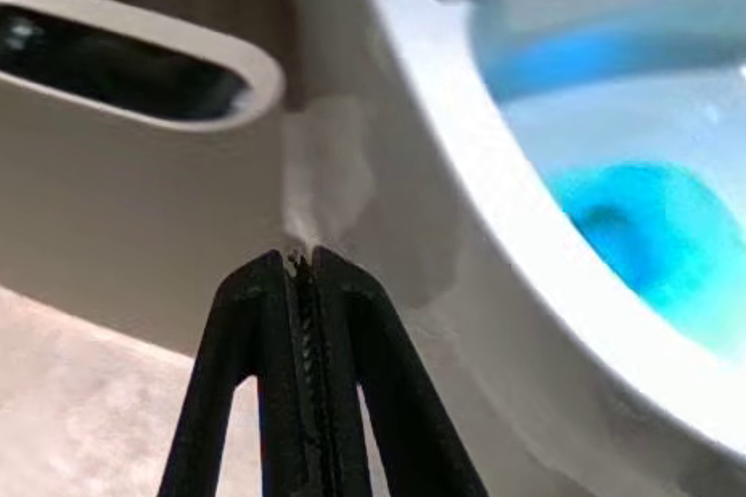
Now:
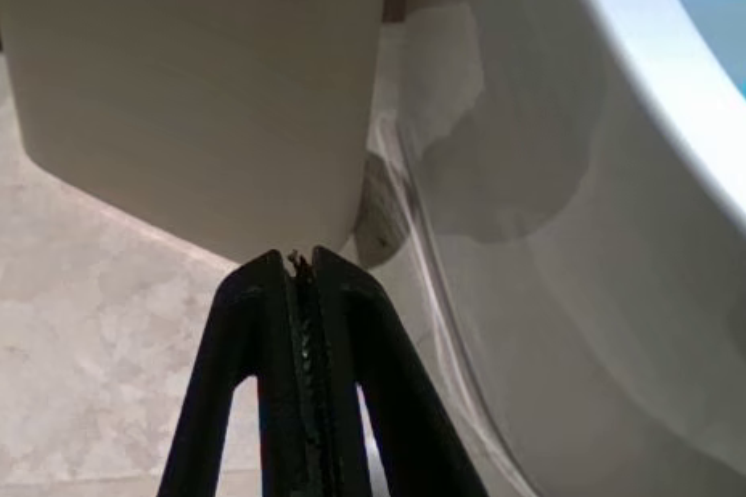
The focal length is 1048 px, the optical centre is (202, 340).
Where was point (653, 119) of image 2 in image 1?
[498, 249]
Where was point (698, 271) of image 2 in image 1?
[550, 367]
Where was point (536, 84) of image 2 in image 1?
[412, 204]
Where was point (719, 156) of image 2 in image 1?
[552, 278]
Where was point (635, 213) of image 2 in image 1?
[498, 318]
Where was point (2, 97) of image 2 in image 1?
out of view
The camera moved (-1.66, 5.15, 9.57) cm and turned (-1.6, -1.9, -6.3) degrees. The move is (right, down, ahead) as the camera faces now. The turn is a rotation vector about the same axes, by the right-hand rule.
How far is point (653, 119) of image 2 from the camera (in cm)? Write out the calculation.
Match in image 1: (498, 249)
Lens distortion: small
Without the rotation = (498, 249) rotated by (1.6, 1.9, 6.3) degrees = (547, 254)
Shift in y = 254 - 119 = 135 px
Pixels from centre = 254 - 340 = -86 px
Depth = (focal length * move down - pixels from centre * move ahead) / shift = (1048 * 5.15 - (-86) * 9.57) / 135 = (5397.2 - (-823.02)) / 135 = 6220.22 / 135 = 46.1 cm
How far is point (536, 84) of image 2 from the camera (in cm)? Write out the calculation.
Match in image 1: (412, 204)
Lens distortion: small
Without the rotation = (412, 204) rotated by (1.6, 1.9, 6.3) degrees = (465, 199)
Shift in y = 199 - 84 = 115 px
Pixels from centre = 199 - 340 = -141 px
Depth = (focal length * move down - pixels from centre * move ahead) / shift = (1048 * 5.15 - (-141) * 9.57) / 115 = (5397.2 - (-1349.37)) / 115 = 6746.57 / 115 = 58.7 cm
